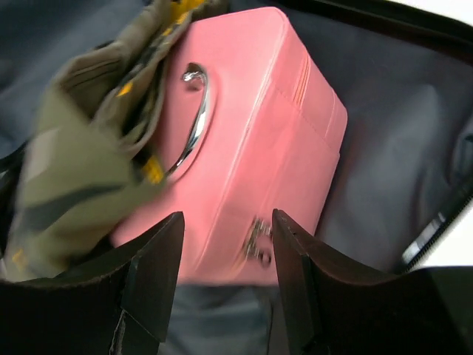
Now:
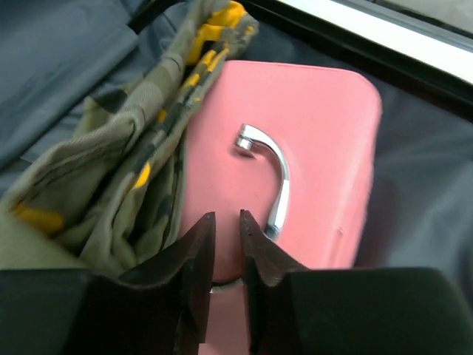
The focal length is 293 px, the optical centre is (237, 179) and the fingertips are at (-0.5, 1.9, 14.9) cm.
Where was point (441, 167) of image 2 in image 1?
[404, 96]
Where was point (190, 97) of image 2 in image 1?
[161, 42]
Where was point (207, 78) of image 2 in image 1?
[175, 29]
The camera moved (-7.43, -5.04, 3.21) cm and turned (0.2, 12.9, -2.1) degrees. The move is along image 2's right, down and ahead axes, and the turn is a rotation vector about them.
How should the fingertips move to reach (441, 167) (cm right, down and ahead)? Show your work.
In image 1: (404, 96)
Lens distortion: small
Without the rotation = (404, 96) rotated by (-0.2, -12.9, 2.1) degrees = (328, 109)
Parallax in x = 328 - 441 = -113 px
Pixels from centre = 328 - 237 = 91 px
Depth = (focal length * move right - pixels from centre * move ahead) / parallax = (293 * (-7.43) - 91 * 3.21) / (-113) = (-2176.99 - 292.11) / (-113) = -2469.1 / (-113) = 21.9 cm
Right of the camera ~ 15.4 cm
Down from the camera ~ -0.9 cm
From the fingertips = (right, down, depth) - fingertips = (15.4, -0.9, 21.9) - (-0.5, 1.9, 14.9) = (15.9, -2.8, 7.0) cm
Would the fingertips close on that exact spot? no
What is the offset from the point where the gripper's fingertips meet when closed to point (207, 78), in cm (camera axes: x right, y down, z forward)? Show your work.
In image 1: (175, 29)
Lens distortion: small
Without the rotation = (175, 29) rotated by (-0.2, -12.9, 2.1) degrees = (108, 15)
Parallax in x = 108 - 207 = -99 px
Pixels from centre = 108 - 237 = -129 px
Depth = (focal length * move right - pixels from centre * move ahead) / parallax = (293 * (-7.43) - (-129) * 3.21) / (-99) = (-2176.99 - (-414.09)) / (-99) = -1762.9 / (-99) = 17.8 cm
Right of the camera = (x - centre x) * depth / focal length = (207 - 237) * 17.8 / 293 = -1.8 cm
Down from the camera = (y - centre y) * depth / focal length = (78 - 179) * 17.8 / 293 = -6.1 cm
From the fingertips = (right, down, depth) - fingertips = (-1.8, -6.1, 17.8) - (-0.5, 1.9, 14.9) = (-1.3, -8.0, 2.9) cm
Would the fingertips close on that exact spot? no
